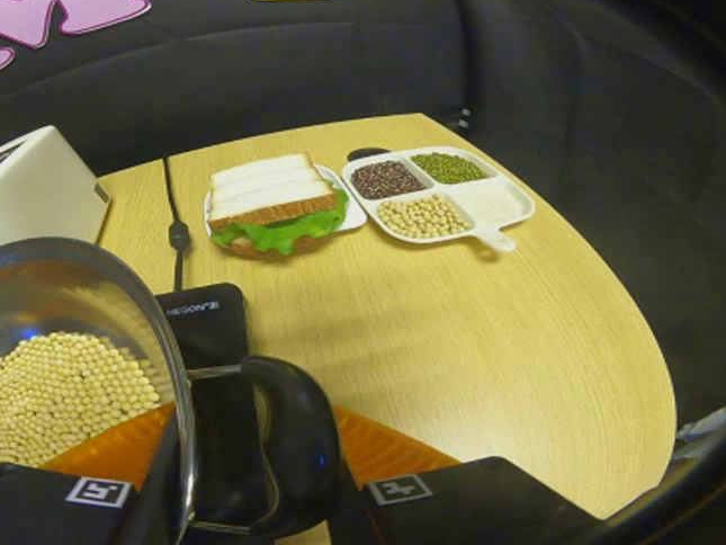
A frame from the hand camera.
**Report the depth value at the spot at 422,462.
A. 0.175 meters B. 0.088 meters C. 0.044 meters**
B. 0.088 meters

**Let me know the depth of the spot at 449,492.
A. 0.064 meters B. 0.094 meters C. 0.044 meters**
A. 0.064 meters

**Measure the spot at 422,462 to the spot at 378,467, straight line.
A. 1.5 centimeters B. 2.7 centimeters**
A. 1.5 centimeters

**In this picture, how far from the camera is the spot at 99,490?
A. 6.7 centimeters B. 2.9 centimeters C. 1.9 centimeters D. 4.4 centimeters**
D. 4.4 centimeters

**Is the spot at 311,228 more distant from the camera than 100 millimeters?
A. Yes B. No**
A. Yes

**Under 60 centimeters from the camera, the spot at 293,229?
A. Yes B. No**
A. Yes

